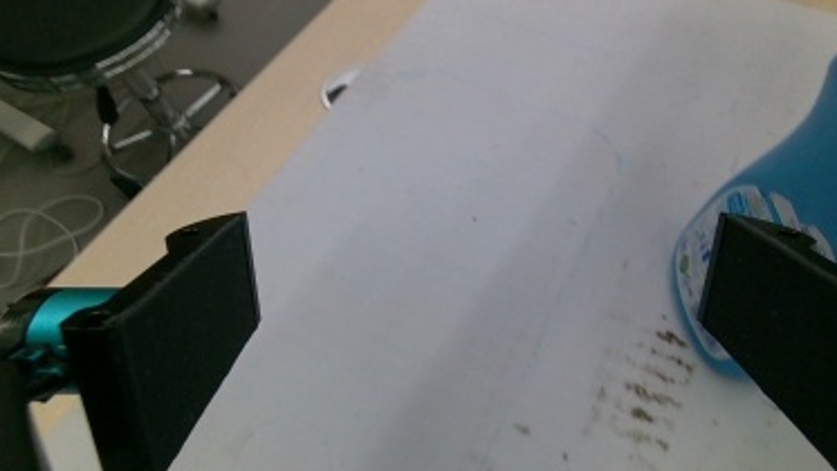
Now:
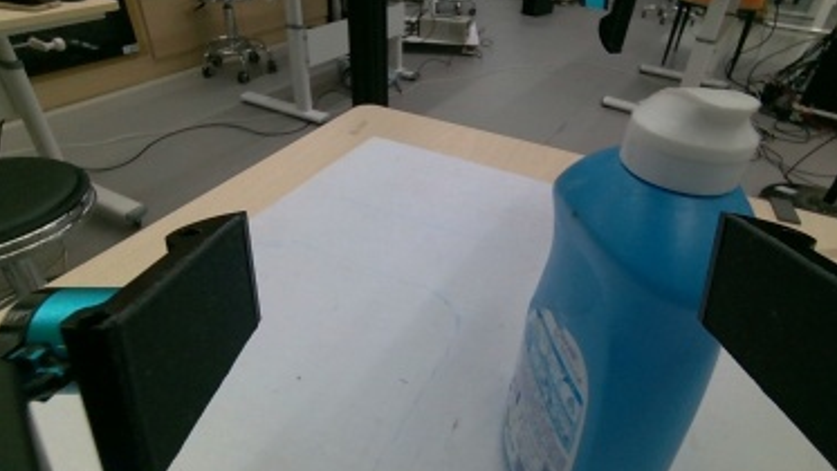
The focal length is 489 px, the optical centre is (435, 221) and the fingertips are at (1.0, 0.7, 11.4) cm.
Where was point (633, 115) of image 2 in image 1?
out of view
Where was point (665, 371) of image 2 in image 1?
out of view
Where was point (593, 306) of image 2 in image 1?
out of view
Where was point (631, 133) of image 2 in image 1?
out of view
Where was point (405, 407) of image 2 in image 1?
[575, 247]
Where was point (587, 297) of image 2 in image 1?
out of view
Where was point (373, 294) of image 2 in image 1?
[528, 131]
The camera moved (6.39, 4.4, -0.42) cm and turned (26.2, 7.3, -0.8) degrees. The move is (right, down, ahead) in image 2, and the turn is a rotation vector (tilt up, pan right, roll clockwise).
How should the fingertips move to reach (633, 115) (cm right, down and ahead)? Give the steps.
In image 1: out of view, so can't triangulate
Depth ~ 13.7 cm
Right of the camera = (x - centre x) * depth / focal length = (633 - 435) * 13.7 / 489 = 5.5 cm
Down from the camera = (y - centre y) * depth / focal length = (115 - 221) * 13.7 / 489 = -3.0 cm
Offset = (right, down, depth) - fingertips = (5.5, -3.0, 13.7) - (1.0, 0.7, 11.4) = (4.5, -3.7, 2.3) cm
Would closing now pinch that exact spot? no
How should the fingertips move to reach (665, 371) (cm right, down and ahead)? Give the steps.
In image 1: out of view, so can't triangulate
Depth ~ 14.2 cm
Right of the camera = (x - centre x) * depth / focal length = (665 - 435) * 14.2 / 489 = 6.7 cm
Down from the camera = (y - centre y) * depth / focal length = (371 - 221) * 14.2 / 489 = 4.4 cm
Offset = (right, down, depth) - fingertips = (6.7, 4.4, 14.2) - (1.0, 0.7, 11.4) = (5.7, 3.7, 2.8) cm
Would closing now pinch that exact spot? no
